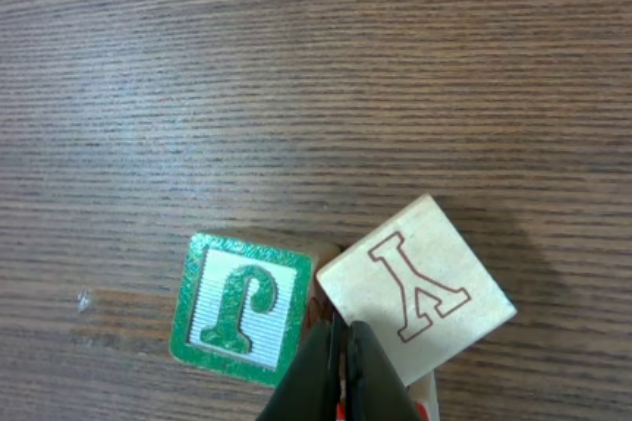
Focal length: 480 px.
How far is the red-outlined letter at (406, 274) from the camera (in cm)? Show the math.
Actual size ≈ 1.8 cm
Endpoints: (383, 239), (433, 313)
Size in pixels = √((433 - 383)² + (313 - 239)²) = 89 px
Distance = focal length · actual size / size in pixels = 480 · 1.8 / 89 = 9.7 cm
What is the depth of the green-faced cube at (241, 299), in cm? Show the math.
Actual size ≈ 3.0 cm
Endpoints: (182, 285), (306, 316)
Size in pixels = √((306 - 182)² + (316 - 285)²) = 128 px
Distance = focal length · actual size / size in pixels = 480 · 3.0 / 128 = 11.2 cm
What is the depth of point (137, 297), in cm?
14.3
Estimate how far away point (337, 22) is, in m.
0.137
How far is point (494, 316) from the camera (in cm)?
9.4
